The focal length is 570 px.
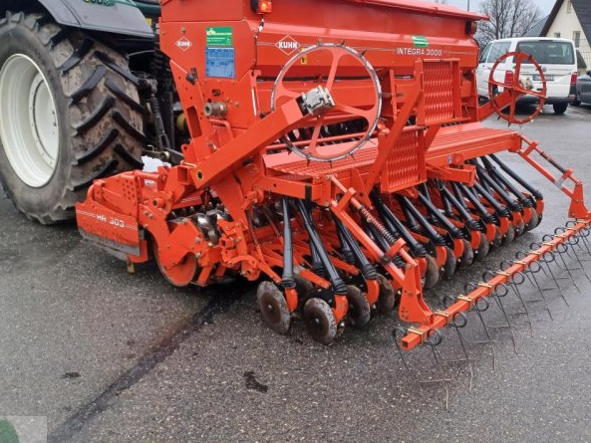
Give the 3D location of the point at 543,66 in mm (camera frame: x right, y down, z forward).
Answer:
(5546, -3470, 12328)

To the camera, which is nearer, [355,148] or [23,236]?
[355,148]

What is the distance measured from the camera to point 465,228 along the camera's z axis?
3549mm

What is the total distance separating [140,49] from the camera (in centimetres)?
405

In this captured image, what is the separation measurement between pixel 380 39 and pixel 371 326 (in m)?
1.70

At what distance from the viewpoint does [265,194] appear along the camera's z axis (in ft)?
9.40

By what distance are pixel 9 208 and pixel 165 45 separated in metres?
2.84

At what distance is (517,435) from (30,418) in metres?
1.88

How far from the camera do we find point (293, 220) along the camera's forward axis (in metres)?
3.16

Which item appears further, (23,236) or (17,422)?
(23,236)

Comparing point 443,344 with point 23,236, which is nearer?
point 443,344

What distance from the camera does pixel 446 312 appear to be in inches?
98.0

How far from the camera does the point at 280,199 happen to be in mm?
3019

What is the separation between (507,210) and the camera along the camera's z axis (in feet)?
12.7

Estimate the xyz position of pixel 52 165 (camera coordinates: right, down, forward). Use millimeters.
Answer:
(-1890, -438, 4514)

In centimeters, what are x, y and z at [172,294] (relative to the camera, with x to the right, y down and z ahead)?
(-71, 42, 338)

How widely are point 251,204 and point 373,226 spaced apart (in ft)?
2.03

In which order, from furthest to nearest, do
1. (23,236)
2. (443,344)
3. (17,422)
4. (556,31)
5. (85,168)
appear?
1. (556,31)
2. (23,236)
3. (85,168)
4. (443,344)
5. (17,422)

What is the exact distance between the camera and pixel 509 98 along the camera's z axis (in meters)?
4.14

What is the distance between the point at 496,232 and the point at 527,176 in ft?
11.2

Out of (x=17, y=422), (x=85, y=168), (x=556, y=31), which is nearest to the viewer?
(x=17, y=422)

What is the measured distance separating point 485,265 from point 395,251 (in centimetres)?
140

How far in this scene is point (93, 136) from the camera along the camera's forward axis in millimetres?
3618
